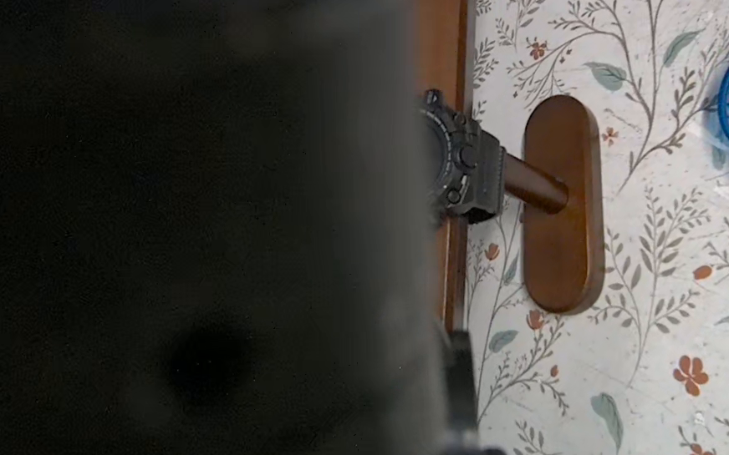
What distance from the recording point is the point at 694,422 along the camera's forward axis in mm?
265

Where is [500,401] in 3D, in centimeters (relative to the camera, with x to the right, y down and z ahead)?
(8.6, 9.9, 34.8)

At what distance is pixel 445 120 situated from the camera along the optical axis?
21.0 centimetres

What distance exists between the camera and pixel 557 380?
1.059 feet

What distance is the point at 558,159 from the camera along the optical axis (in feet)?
1.073

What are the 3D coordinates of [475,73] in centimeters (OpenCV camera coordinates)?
(8.6, -11.1, 41.1)

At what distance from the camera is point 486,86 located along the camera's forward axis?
40.2 centimetres

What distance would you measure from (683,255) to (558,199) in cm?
7.1

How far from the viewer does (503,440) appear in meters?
0.343

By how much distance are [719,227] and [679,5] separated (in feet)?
0.416

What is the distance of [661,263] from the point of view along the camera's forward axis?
11.31 inches

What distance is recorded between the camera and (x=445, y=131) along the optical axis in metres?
0.206

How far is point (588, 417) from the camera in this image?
305 millimetres

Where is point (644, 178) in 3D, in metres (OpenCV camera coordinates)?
(0.161, -0.026, 0.301)
